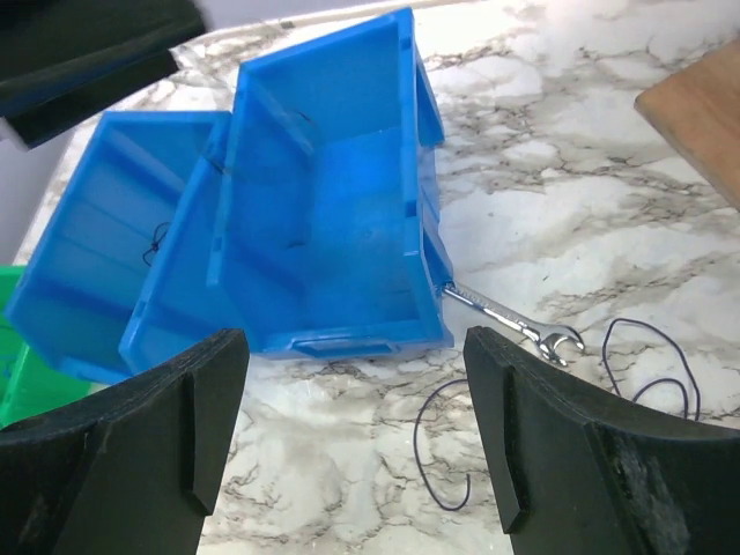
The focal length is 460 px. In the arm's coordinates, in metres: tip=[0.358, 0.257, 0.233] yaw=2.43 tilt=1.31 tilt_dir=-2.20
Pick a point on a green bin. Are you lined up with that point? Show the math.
Green bin: pixel (35, 390)
Where the gripper would land if lowered vertically: (460, 419)
Offset right in the image ≈ -0.363 m
Offset up in the image ≈ 0.035 m
Image right, in the arm's axes = (cos(yaw), sin(yaw)) = (cos(2.43), sin(2.43)) = (-0.757, 0.653)
Image up, in the arm's axes = (-sin(yaw), cos(yaw)) = (-0.653, -0.757)
Move = offset right * image right + offset up * image up = -0.363 * (-0.757, 0.653) + 0.035 * (-0.653, -0.757) = (0.252, -0.264) m
Target = tip + move = (0.358, 0.257) + (0.252, -0.264) = (0.610, -0.007) m
Length of the move = sqrt(0.252^2 + (-0.264)^2) = 0.365 m
Lined up (within 0.02 m)? 0.365 >= 0.02, so no
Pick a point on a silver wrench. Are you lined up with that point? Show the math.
Silver wrench: pixel (546, 335)
Where the gripper would land if lowered vertically: (460, 419)
Offset right in the image ≈ 0.069 m
Offset up in the image ≈ 0.054 m
Image right, in the arm's axes = (cos(yaw), sin(yaw)) = (cos(2.43), sin(2.43)) = (-0.757, 0.653)
Image up, in the arm's axes = (-sin(yaw), cos(yaw)) = (-0.653, -0.757)
Move = offset right * image right + offset up * image up = 0.069 * (-0.757, 0.653) + 0.054 * (-0.653, -0.757) = (-0.087, 0.004) m
Target = tip + move = (0.358, 0.257) + (-0.087, 0.004) = (0.271, 0.261) m
Length of the move = sqrt((-0.087)^2 + 0.004^2) = 0.087 m
Lined up (within 0.02 m)? 0.087 >= 0.02, so no
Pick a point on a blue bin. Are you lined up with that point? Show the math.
Blue bin: pixel (330, 263)
Where the gripper would land if lowered vertically: (460, 419)
Offset right in the image ≈ -0.103 m
Offset up in the image ≈ 0.141 m
Image right, in the arm's axes = (cos(yaw), sin(yaw)) = (cos(2.43), sin(2.43)) = (-0.757, 0.653)
Image up, in the arm's axes = (-sin(yaw), cos(yaw)) = (-0.653, -0.757)
Move = offset right * image right + offset up * image up = -0.103 * (-0.757, 0.653) + 0.141 * (-0.653, -0.757) = (-0.014, -0.174) m
Target = tip + move = (0.358, 0.257) + (-0.014, -0.174) = (0.344, 0.083) m
Length of the move = sqrt((-0.014)^2 + (-0.174)^2) = 0.175 m
Lined up (within 0.02 m)? 0.175 >= 0.02, so no
